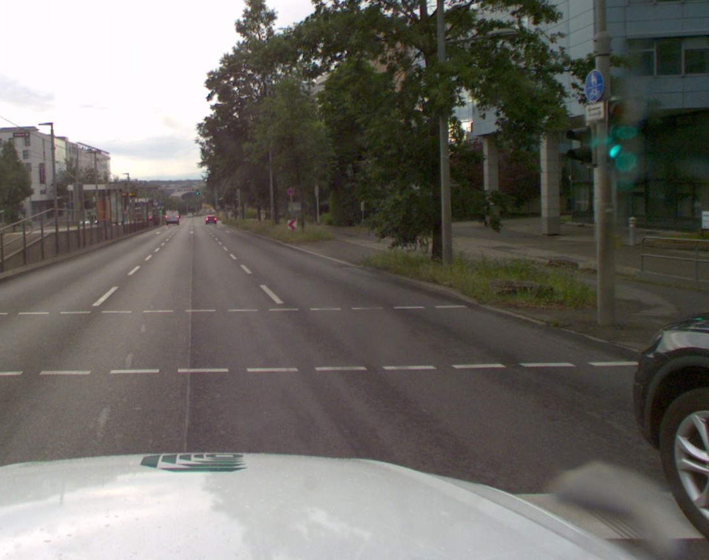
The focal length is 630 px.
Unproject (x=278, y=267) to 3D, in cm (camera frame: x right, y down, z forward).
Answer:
(-231, -35, 1877)

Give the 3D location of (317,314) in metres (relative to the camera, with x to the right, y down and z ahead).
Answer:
(-0.64, 0.53, 9.99)

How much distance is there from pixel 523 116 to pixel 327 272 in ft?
20.0

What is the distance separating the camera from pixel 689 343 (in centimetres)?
347

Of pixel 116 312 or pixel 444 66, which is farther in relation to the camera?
pixel 444 66

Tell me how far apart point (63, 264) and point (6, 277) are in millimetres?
5273

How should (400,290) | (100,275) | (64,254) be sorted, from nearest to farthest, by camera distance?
(400,290)
(100,275)
(64,254)

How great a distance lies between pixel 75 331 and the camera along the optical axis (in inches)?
313

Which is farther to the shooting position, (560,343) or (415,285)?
(415,285)

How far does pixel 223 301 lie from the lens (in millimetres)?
11309

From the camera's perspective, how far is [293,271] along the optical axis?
692 inches

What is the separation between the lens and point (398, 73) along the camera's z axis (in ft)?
59.8

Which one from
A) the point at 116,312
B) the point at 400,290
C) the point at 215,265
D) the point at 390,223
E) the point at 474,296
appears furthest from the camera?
the point at 215,265

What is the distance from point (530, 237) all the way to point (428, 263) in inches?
939

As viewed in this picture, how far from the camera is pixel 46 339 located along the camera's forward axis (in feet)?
24.5

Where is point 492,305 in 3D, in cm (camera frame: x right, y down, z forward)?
(209, 37, 1132)

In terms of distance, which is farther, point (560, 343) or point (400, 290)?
point (400, 290)

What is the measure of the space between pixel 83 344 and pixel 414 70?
1213 cm

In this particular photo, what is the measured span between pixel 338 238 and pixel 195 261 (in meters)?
15.9

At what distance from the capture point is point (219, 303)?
11.1m

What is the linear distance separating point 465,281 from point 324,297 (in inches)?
118

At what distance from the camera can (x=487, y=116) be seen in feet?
62.5

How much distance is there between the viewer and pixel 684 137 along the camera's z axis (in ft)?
132
